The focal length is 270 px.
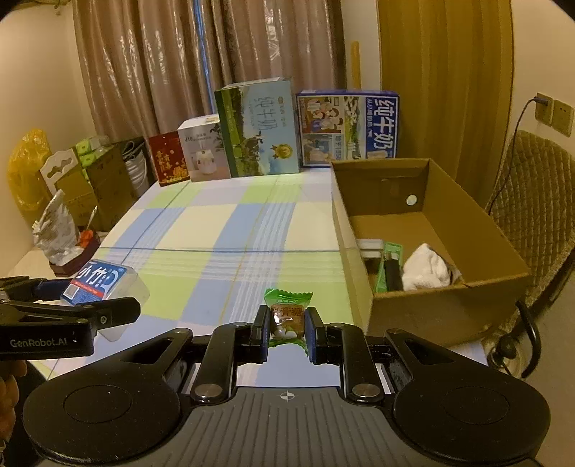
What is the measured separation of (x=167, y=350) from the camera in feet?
0.236

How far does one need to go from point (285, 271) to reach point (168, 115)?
1.559 m

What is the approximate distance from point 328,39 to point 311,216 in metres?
1.233

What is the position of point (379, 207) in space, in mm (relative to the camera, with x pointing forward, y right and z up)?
(538, 194, 87)

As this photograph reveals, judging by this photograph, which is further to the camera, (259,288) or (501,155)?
(501,155)

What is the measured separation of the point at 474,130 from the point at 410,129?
252mm

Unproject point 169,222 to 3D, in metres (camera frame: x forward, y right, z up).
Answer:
(0.619, -0.292, 0.063)

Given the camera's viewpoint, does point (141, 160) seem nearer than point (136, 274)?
No

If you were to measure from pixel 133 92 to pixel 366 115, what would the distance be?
1.558 meters

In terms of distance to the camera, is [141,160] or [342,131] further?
[141,160]

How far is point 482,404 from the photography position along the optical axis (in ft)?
0.141

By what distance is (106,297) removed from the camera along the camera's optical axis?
0.504 feet

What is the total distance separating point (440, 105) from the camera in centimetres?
65.4

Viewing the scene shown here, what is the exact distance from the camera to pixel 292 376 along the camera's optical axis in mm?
307

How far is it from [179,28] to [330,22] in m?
0.874

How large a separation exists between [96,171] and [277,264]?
46.84 inches

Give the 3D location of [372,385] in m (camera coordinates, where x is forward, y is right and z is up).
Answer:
(0.058, 0.021, -0.034)

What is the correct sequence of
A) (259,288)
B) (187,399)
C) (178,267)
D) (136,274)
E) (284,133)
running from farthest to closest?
(284,133) → (178,267) → (259,288) → (136,274) → (187,399)

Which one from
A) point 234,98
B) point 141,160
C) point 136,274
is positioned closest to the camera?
point 136,274

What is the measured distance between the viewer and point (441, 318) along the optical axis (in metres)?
0.253

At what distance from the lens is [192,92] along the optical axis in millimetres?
1379

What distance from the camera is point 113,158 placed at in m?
1.225

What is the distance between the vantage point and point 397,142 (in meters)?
0.659
